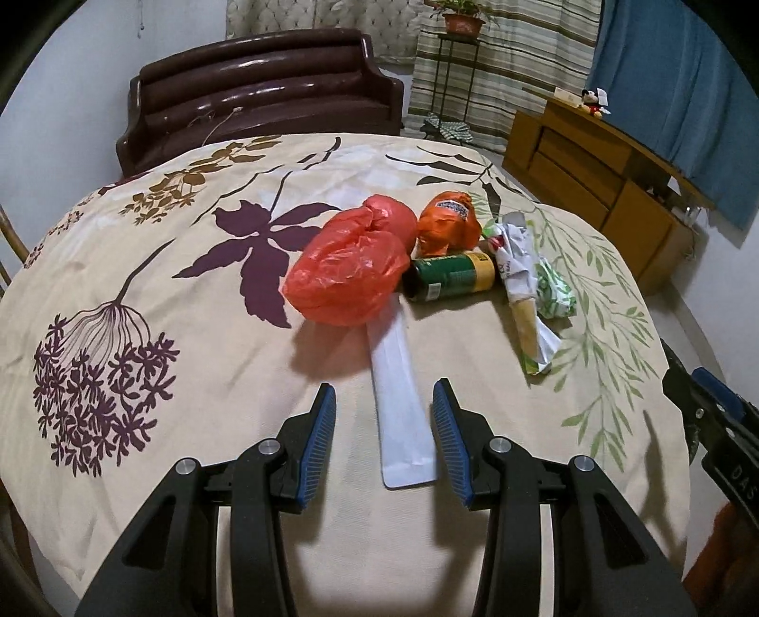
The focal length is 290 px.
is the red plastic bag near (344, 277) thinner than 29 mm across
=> No
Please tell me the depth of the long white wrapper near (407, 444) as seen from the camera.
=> 113 mm
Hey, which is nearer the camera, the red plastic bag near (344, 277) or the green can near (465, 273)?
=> The red plastic bag
